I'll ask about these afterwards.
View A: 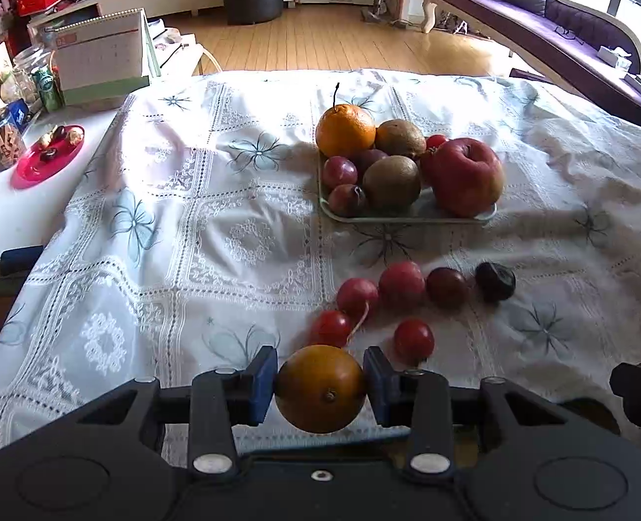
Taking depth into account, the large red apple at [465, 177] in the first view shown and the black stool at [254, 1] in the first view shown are 2226 mm apart.
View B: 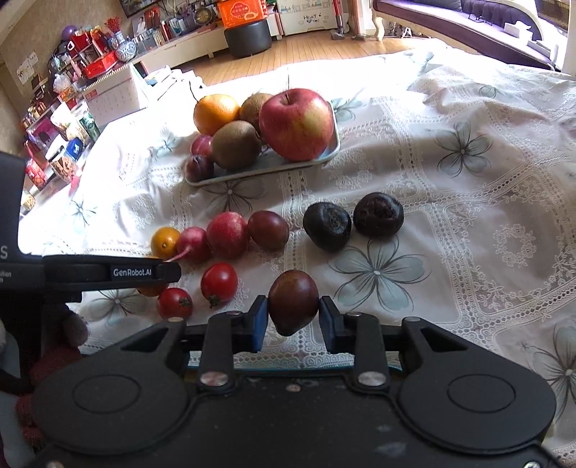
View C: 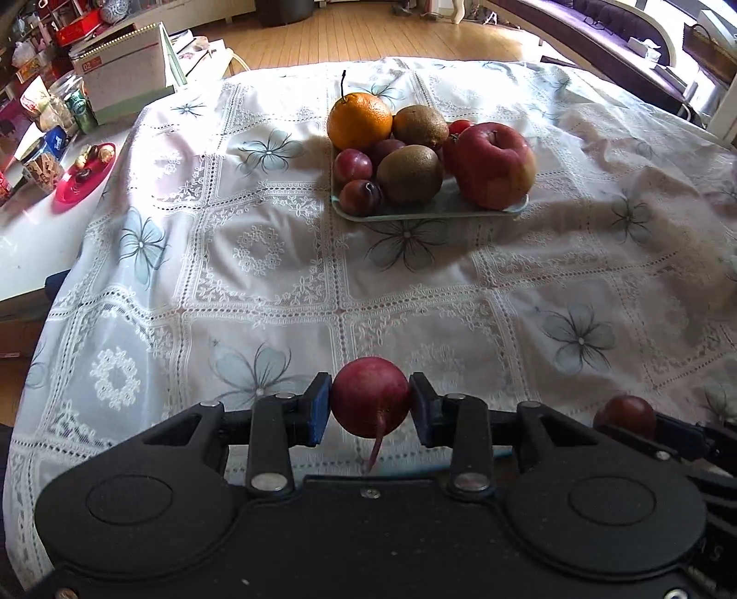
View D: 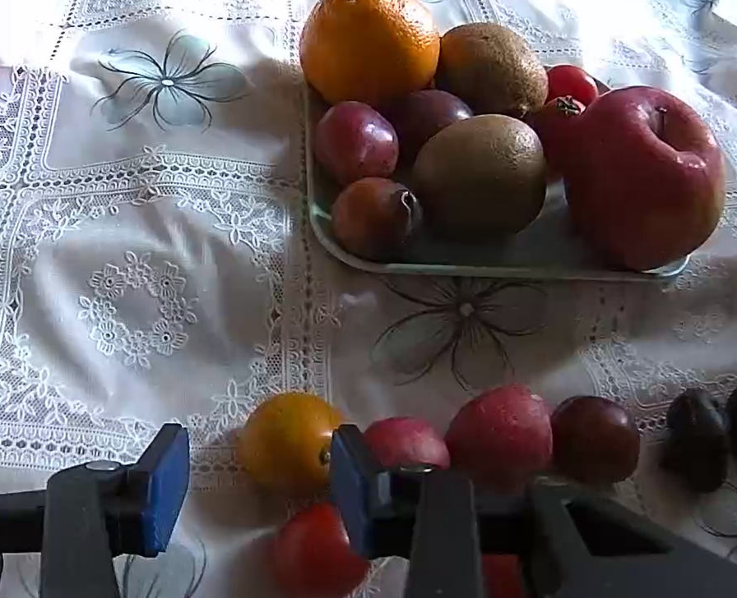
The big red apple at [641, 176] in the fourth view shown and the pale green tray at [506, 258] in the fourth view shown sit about 69 mm from each other.
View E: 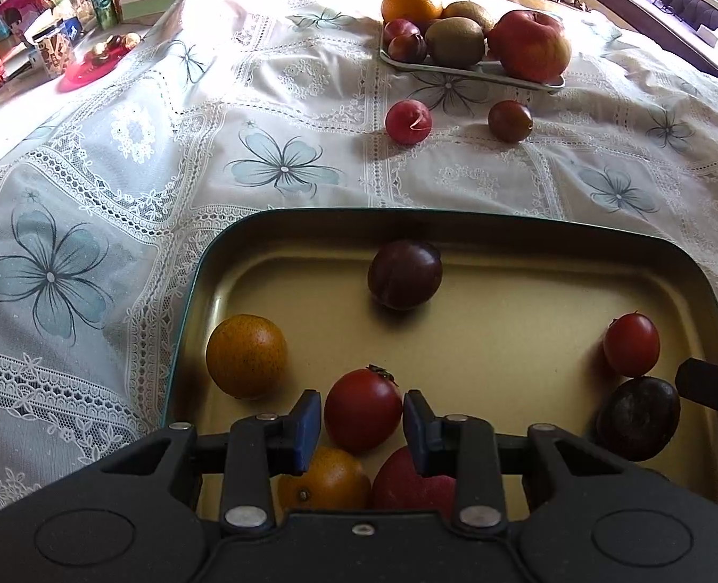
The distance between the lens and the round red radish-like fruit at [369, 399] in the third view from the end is 129 mm.
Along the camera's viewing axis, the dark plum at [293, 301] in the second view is 125 mm out.
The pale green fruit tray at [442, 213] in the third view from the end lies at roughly 295 mm from the camera.
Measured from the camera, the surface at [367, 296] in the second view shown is 193 mm away.
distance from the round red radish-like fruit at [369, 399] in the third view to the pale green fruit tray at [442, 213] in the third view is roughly 211 mm
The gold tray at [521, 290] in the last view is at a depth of 218 mm.
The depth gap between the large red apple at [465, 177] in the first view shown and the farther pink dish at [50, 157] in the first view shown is 296 mm.
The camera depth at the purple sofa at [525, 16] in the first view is 1283 mm.
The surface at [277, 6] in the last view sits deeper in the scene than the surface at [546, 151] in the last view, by 100 mm.
